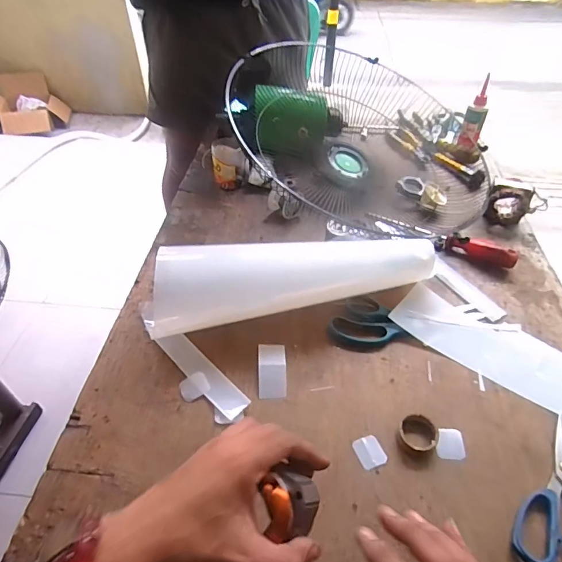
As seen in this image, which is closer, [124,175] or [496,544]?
[496,544]

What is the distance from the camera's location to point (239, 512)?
0.935 ft

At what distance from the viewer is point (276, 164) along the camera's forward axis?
0.84 meters

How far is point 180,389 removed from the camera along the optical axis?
0.49 m

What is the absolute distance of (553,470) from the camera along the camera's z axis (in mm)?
428

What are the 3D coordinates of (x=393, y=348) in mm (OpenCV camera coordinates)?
(147, 88, 538)

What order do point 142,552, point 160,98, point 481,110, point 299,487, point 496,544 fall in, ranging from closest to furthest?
point 142,552 < point 299,487 < point 496,544 < point 481,110 < point 160,98

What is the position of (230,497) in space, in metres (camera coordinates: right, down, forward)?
(-0.035, 0.150, 0.285)

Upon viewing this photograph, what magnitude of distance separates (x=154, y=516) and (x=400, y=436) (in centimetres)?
27.4

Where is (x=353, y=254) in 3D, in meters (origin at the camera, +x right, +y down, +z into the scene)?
(0.101, -0.037, 0.579)

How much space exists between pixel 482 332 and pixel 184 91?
0.86 meters

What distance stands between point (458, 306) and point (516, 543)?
293 millimetres

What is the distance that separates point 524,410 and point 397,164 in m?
0.55

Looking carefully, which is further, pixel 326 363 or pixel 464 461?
pixel 326 363

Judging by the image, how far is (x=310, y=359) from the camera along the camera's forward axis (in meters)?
0.53

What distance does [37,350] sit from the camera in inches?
53.17

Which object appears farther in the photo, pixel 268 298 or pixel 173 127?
pixel 173 127

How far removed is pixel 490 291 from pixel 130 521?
551mm

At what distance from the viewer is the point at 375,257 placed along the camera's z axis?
58.1cm

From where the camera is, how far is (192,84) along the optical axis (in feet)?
3.29

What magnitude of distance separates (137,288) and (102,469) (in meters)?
0.26

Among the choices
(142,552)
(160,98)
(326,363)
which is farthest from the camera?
(160,98)

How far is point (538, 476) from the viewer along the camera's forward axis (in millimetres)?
425
